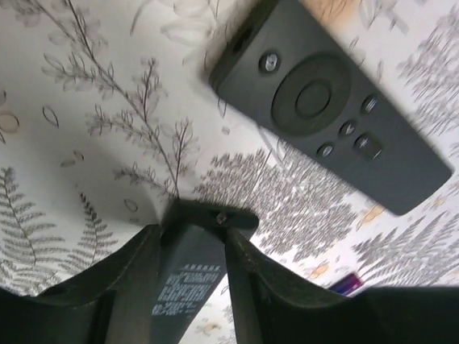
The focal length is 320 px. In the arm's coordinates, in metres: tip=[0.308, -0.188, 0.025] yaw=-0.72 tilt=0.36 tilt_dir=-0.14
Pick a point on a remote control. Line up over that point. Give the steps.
Remote control: at (282, 72)
Where the gripper would land: (191, 234)
Offset right in the image ≈ 0.030 m
Offset up in the image ≈ 0.074 m
Image right, in the arm's axes = (cos(yaw), sin(yaw)) = (cos(-0.72), sin(-0.72)) = (0.752, -0.659)
Image up, in the arm's axes = (-sin(yaw), cos(yaw)) = (0.659, 0.752)
Move = offset right × image right + offset up × image up = 0.030 × (0.752, -0.659) + 0.074 × (0.659, 0.752) = (0.071, 0.036) m
Goal = tip + move = (0.308, -0.188) + (0.071, 0.036) = (0.379, -0.152) m
Length of the move = √(0.071² + 0.036²) = 0.080 m
Lined up already (within 0.02 m)? 0.080 ≥ 0.02, so no
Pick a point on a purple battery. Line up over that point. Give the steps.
Purple battery: at (350, 282)
Where the gripper would land: (191, 234)
Offset right in the image ≈ 0.128 m
Offset up in the image ≈ -0.095 m
Image right, in the arm's axes = (cos(yaw), sin(yaw)) = (cos(-0.72), sin(-0.72)) = (0.752, -0.659)
Image up, in the arm's axes = (-sin(yaw), cos(yaw)) = (0.659, 0.752)
Move = offset right × image right + offset up × image up = 0.128 × (0.752, -0.659) + (-0.095) × (0.659, 0.752) = (0.034, -0.156) m
Goal = tip + move = (0.308, -0.188) + (0.034, -0.156) = (0.342, -0.344) m
Length of the move = √(0.034² + (-0.156)²) = 0.160 m
Lined up already (within 0.02 m)? 0.160 ≥ 0.02, so no
